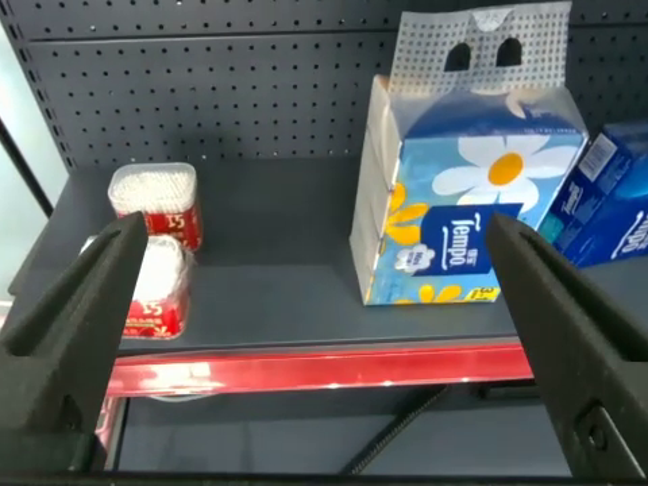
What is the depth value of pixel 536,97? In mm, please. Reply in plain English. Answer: Looking through the camera, pixel 536,97 is about 343 mm away.
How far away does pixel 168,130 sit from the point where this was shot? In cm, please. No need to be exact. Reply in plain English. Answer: Pixel 168,130 sits 56 cm from the camera.
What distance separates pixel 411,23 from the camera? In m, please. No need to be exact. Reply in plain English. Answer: Along the camera's viewing axis, pixel 411,23 is 0.30 m out.
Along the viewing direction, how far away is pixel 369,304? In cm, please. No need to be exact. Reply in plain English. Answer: Pixel 369,304 lies at roughly 45 cm from the camera.
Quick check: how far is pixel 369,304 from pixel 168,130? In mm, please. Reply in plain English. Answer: Measured point to point, pixel 369,304 and pixel 168,130 are 343 mm apart.
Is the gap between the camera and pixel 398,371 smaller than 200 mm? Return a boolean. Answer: false
